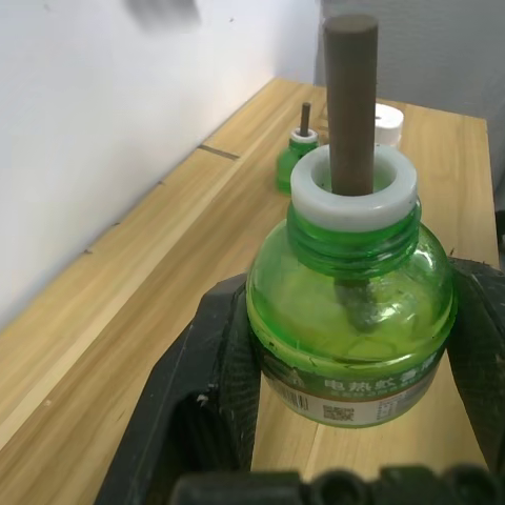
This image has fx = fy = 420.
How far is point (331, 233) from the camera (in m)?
0.07
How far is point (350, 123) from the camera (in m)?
0.06
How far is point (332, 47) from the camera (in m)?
0.06
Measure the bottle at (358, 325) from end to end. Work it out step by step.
True size ~ 5.3 cm
Endpoints: (312, 151), (384, 421)
Size in the image = sqrt((384 - 312)**2 + (421 - 151)**2) = 279 px
